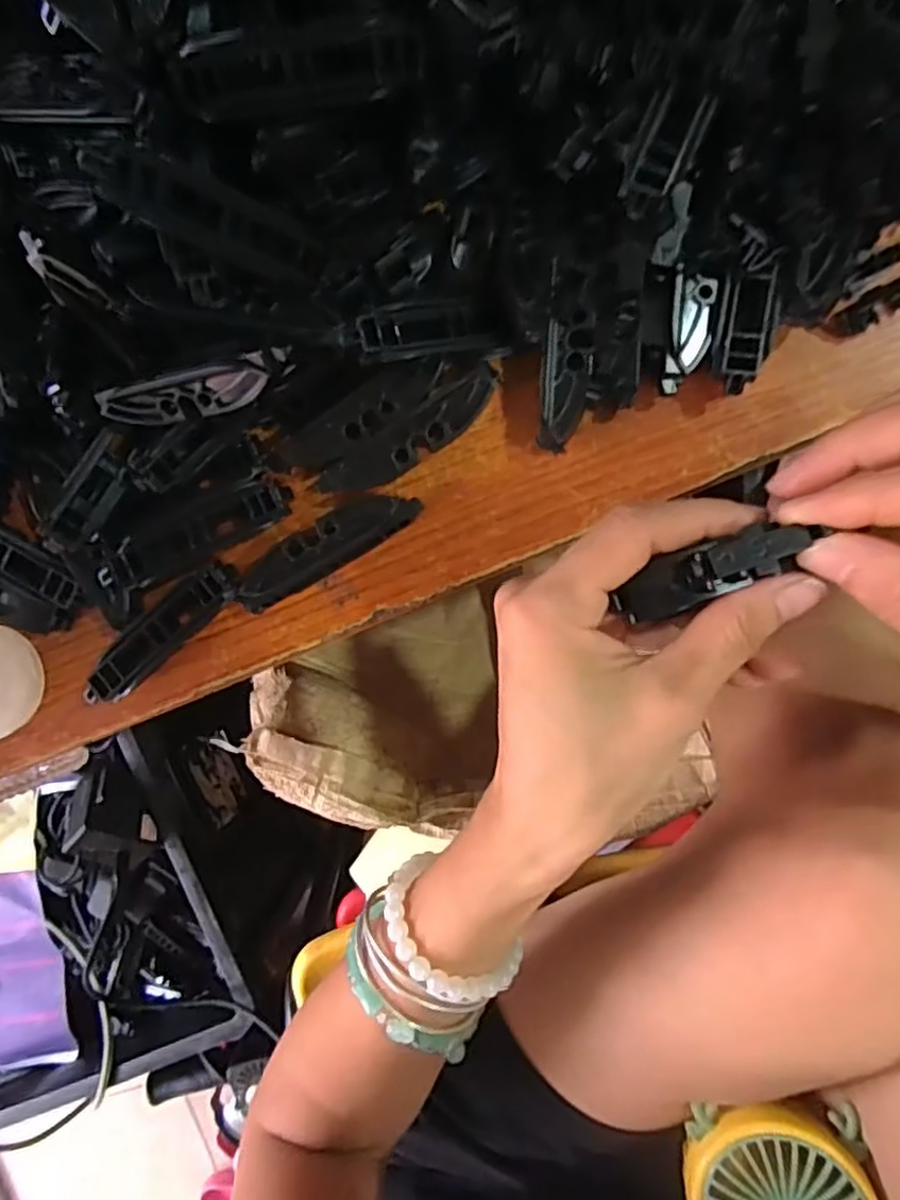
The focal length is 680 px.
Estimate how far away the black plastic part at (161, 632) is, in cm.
28.7
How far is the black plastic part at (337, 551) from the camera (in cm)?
27.7
